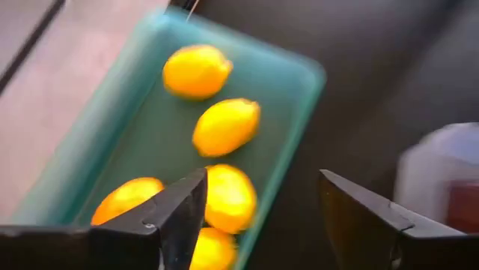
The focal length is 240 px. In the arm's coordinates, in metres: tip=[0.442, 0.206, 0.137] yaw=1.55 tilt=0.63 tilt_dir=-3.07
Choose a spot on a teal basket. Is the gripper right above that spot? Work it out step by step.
Teal basket: pixel (127, 142)
Where the gripper would land: (261, 194)
Gap right in the image ≈ -0.140 m
Gap up in the image ≈ 0.053 m
Image right, in the arm's axes = (cos(yaw), sin(yaw)) = (cos(1.55), sin(1.55)) = (0.021, 1.000)
Image up, in the arm's axes = (-sin(yaw), cos(yaw)) = (-1.000, 0.021)
Move = gap right × image right + gap up × image up = -0.140 × (0.021, 1.000) + 0.053 × (-1.000, 0.021) = (-0.056, -0.139) m
Target = tip + move = (0.442, 0.206) + (-0.056, -0.139) = (0.386, 0.067) m
Length of the move = √((-0.056)² + (-0.139)²) = 0.150 m
Lined up (within 0.02 m)? 0.150 ≥ 0.02, so no
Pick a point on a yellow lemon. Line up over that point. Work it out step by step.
Yellow lemon: pixel (197, 68)
Where the gripper would land: (261, 194)
Gap right in the image ≈ -0.057 m
Gap up in the image ≈ 0.111 m
Image right, in the arm's axes = (cos(yaw), sin(yaw)) = (cos(1.55), sin(1.55)) = (0.021, 1.000)
Image up, in the arm's axes = (-sin(yaw), cos(yaw)) = (-1.000, 0.021)
Move = gap right × image right + gap up × image up = -0.057 × (0.021, 1.000) + 0.111 × (-1.000, 0.021) = (-0.112, -0.055) m
Target = tip + move = (0.442, 0.206) + (-0.112, -0.055) = (0.330, 0.151) m
Length of the move = √((-0.112)² + (-0.055)²) = 0.125 m
Lined up before the move (within 0.02 m)? 0.125 ≥ 0.02, so no
